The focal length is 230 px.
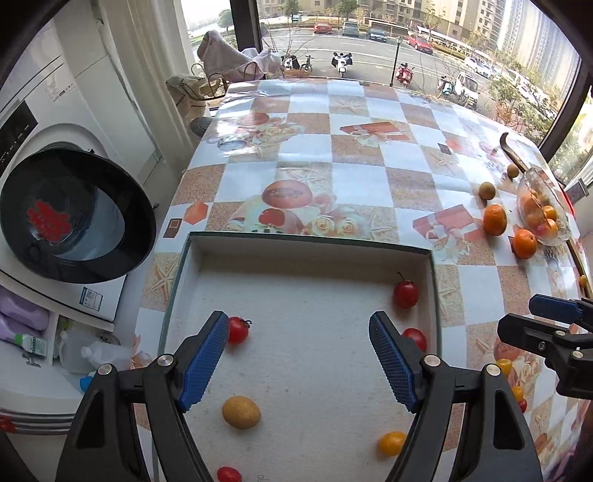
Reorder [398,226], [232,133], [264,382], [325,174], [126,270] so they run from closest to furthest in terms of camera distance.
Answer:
[264,382], [398,226], [325,174], [232,133], [126,270]

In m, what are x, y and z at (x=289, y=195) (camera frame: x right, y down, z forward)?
(-0.010, -0.061, 0.240)

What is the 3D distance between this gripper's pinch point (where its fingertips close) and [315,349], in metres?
0.06

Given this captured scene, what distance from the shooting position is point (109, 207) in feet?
1.58

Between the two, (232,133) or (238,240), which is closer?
(238,240)

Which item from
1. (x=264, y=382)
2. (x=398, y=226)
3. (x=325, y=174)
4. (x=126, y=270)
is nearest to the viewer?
(x=264, y=382)

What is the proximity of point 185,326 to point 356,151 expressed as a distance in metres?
0.28

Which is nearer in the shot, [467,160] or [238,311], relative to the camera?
[238,311]

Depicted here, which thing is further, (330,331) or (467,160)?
(467,160)

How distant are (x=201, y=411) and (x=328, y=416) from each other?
0.11 meters

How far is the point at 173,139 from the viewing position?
32.95 inches

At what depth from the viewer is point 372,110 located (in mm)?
316

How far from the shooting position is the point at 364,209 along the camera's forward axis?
0.751ft

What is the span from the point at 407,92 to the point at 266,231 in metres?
0.40

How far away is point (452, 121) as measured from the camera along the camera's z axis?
1.018ft

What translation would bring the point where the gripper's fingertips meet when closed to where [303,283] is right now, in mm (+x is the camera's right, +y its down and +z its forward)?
(4, -9, 64)

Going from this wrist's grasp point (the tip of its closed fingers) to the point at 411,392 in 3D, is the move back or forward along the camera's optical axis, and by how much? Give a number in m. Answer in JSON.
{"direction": "back", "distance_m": 0.071}

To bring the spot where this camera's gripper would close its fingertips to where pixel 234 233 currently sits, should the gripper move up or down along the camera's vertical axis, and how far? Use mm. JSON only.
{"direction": "up", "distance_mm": 51}

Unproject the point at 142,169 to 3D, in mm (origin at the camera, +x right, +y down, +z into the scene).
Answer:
(-874, -469, 1002)

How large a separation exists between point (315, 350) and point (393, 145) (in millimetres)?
279

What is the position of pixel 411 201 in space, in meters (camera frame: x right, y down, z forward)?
(0.128, -0.059, 0.232)

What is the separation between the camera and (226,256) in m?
0.20

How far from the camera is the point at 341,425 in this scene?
5.52 inches

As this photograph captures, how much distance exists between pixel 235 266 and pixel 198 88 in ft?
2.27

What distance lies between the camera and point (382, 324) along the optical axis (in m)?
0.10

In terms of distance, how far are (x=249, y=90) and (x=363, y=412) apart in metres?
0.51

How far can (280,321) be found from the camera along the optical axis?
0.592 ft
